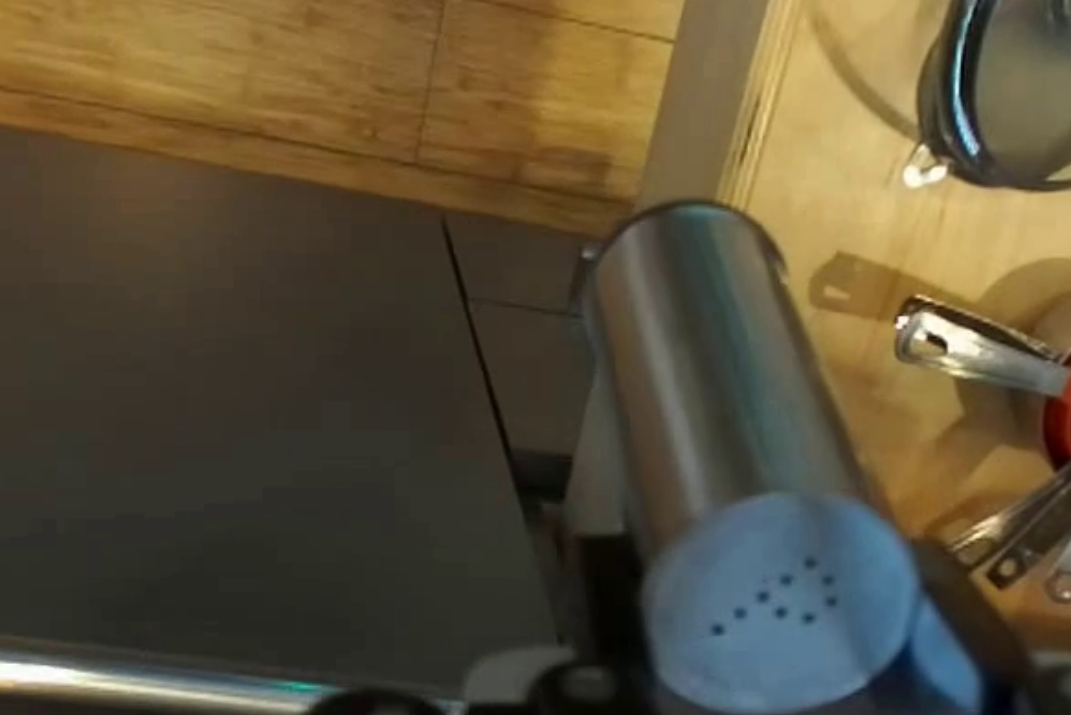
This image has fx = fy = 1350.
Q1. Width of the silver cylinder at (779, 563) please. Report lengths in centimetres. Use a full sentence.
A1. The width of the silver cylinder at (779, 563) is 2.6 centimetres.

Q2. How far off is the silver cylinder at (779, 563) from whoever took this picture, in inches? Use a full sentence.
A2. Looking through the camera, the silver cylinder at (779, 563) is about 5.8 inches away.

